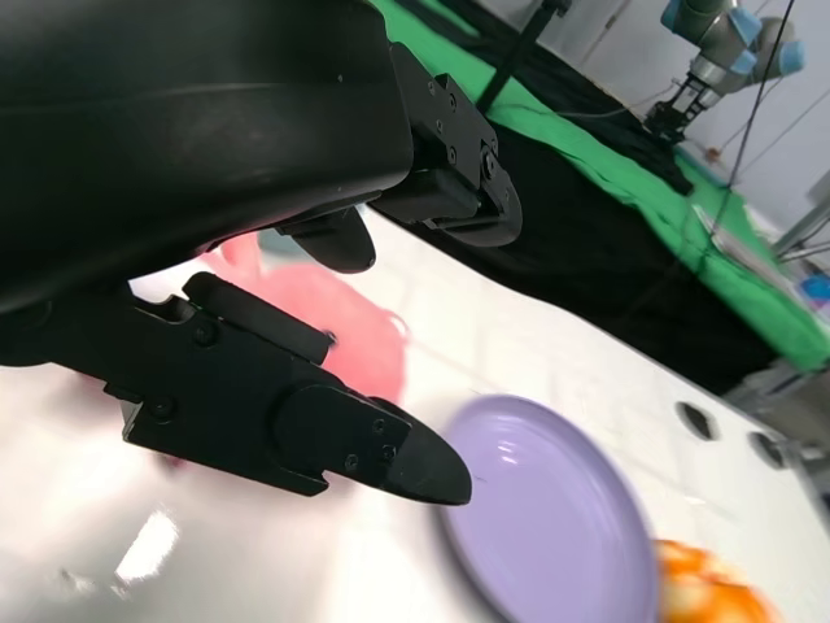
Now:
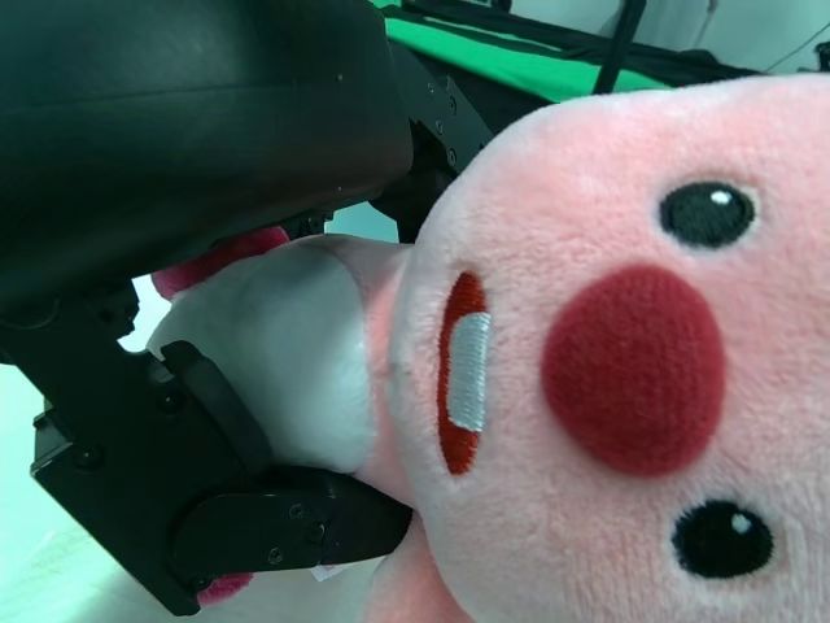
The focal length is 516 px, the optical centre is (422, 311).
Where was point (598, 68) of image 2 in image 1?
[493, 71]
